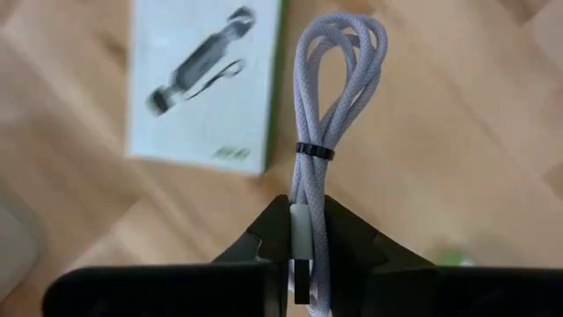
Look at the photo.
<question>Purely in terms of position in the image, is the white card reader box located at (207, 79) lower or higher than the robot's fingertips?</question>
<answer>higher</answer>
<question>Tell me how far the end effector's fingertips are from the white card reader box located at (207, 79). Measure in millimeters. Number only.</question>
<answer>91</answer>
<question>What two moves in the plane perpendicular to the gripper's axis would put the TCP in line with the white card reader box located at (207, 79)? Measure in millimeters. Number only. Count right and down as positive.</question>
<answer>[-51, -44]</answer>
